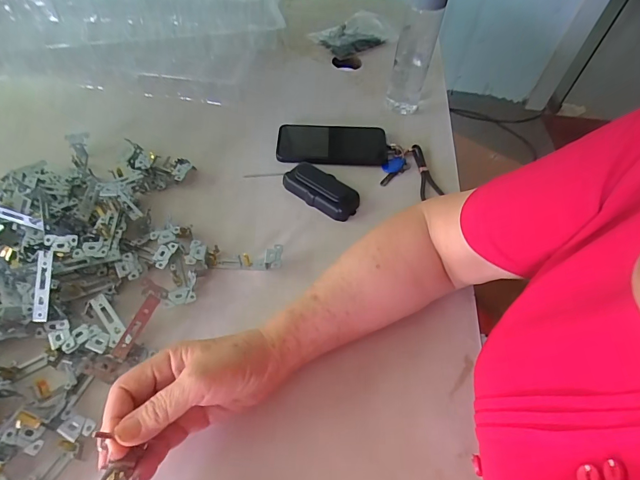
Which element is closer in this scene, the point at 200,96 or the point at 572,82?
the point at 200,96

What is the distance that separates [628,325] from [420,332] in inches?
8.10

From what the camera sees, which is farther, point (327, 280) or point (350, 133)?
point (350, 133)

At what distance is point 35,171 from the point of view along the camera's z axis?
48.0 cm

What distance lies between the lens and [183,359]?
0.979 ft

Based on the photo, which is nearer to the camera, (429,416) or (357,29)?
(429,416)

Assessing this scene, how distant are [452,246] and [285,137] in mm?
354

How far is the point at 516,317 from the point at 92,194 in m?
0.487

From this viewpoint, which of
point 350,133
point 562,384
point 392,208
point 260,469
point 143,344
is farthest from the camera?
point 350,133

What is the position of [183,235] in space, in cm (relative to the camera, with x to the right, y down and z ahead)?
(-16.6, -0.6, 44.7)

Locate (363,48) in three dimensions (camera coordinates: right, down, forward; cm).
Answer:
(9.1, -40.3, 77.2)

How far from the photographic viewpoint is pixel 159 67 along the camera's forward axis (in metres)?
0.492

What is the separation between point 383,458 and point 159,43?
55.9 centimetres

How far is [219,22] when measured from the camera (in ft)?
1.668

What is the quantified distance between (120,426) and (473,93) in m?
2.182

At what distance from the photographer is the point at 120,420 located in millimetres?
267

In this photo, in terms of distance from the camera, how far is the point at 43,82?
1.688ft

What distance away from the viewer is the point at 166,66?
0.493 metres

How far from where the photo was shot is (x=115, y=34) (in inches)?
19.24

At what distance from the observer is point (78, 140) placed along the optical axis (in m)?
0.516

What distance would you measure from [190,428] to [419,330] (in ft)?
0.786

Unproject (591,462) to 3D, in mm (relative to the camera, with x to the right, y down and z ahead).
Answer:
(148, 121, 201)

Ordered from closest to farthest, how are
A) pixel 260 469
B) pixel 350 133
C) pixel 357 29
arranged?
pixel 260 469, pixel 350 133, pixel 357 29
